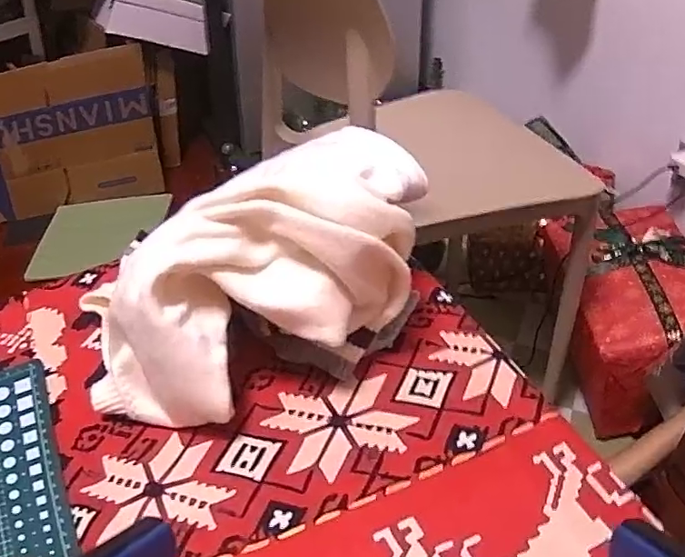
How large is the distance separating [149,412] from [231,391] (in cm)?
6.1

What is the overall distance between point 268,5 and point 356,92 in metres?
0.216

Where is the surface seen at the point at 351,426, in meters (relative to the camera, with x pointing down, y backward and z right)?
(0.097, -0.436, 0.005)

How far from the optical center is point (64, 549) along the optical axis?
0.366m

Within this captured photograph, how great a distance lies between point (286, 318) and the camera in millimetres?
421

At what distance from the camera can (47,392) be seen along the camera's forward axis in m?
0.474

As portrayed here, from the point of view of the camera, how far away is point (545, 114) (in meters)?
1.499

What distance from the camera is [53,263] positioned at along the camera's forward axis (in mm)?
1463

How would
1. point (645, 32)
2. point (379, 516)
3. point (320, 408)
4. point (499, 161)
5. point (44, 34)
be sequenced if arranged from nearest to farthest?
point (379, 516) < point (320, 408) < point (499, 161) < point (645, 32) < point (44, 34)

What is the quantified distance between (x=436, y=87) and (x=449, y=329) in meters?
1.495

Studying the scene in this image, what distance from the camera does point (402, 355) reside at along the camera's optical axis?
0.485 m

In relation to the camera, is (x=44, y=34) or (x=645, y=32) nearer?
(x=645, y=32)

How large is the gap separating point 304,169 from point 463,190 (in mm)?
387

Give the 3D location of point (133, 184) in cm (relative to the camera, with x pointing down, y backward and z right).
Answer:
(-25.0, -166.9, -53.7)

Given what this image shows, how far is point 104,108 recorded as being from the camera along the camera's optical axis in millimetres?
1531

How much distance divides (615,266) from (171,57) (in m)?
1.190

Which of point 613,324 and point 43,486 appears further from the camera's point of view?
point 613,324

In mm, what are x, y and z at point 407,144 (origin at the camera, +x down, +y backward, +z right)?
(-180, -887, 84)

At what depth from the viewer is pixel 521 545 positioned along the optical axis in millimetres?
357

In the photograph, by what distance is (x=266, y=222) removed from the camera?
41.7 centimetres

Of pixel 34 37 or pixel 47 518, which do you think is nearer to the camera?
pixel 47 518

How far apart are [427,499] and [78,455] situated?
236mm

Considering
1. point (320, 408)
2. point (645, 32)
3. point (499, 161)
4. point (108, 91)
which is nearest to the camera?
point (320, 408)
